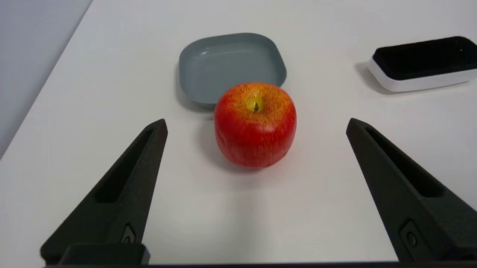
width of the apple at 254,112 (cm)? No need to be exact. 7
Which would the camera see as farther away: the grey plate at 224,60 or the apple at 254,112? grey plate
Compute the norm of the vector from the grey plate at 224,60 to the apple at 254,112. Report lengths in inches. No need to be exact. 7
